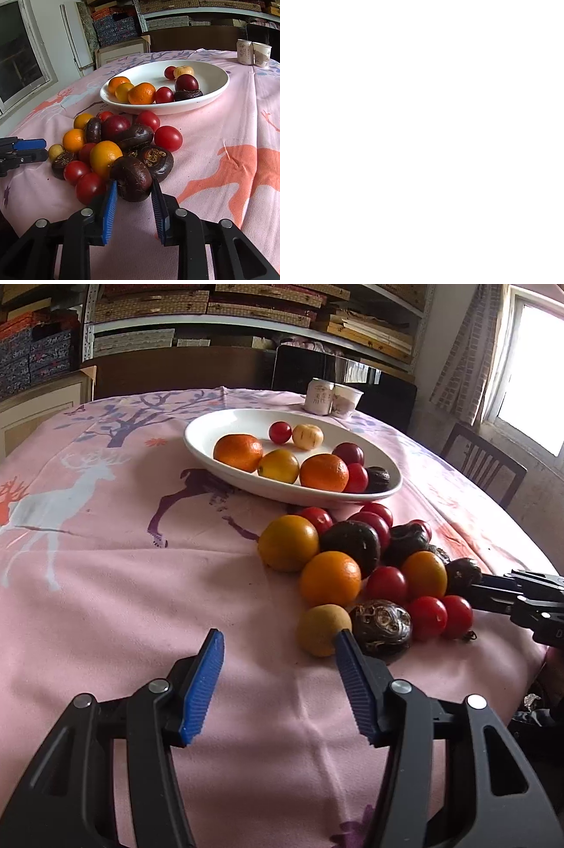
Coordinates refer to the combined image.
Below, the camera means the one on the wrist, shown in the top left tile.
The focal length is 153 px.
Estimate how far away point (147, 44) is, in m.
1.159
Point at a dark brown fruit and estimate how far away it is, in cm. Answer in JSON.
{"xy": [132, 178], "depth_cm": 11.1}
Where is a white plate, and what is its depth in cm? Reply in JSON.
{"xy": [215, 95], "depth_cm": 18.3}
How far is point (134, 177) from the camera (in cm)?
11.1
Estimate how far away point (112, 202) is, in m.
0.096
